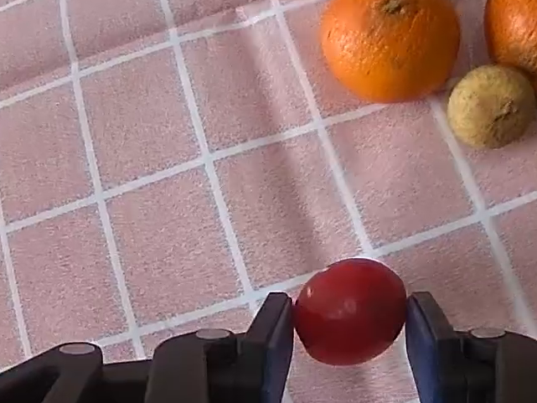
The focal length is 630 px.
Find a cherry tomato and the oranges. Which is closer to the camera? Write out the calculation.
Cherry tomato: at (351, 311), depth ~ 14.7 cm
Oranges: at (391, 37), depth ~ 18.0 cm
Depths: 14.7 < 18.0
Closer: cherry tomato
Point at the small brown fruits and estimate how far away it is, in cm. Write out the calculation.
Pixel: (492, 105)
Opposite edges: (448, 120), (535, 91)
Apparent size = sqrt((535 - 448)**2 + (120 - 91)**2) = 92 px
Physical size ~ 2.9 cm
Depth = focal length * physical size / apparent size = 630 * 2.9 / 92 = 19.9 cm
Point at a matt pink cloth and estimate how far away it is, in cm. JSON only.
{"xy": [35, 70], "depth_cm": 20.7}
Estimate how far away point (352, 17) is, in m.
0.18
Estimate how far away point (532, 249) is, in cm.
19.1
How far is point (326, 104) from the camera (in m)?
0.21
